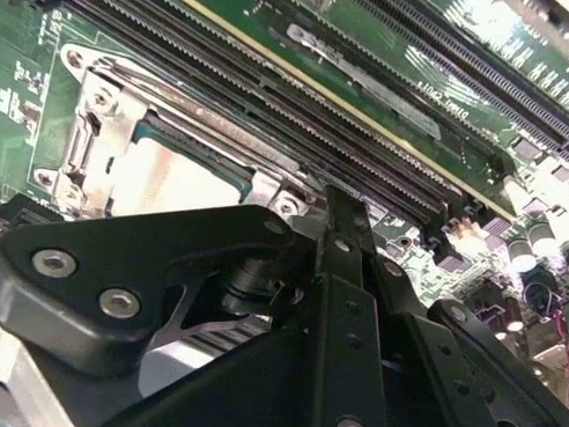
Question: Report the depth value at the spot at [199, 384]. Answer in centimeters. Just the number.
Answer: 6.7

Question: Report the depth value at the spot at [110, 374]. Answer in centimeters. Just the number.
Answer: 7.0

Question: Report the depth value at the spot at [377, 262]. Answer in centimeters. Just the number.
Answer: 12.3

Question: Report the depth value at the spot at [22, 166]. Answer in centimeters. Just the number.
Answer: 18.3

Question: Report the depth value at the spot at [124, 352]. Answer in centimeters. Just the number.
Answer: 6.9

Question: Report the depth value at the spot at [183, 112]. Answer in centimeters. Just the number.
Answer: 15.1

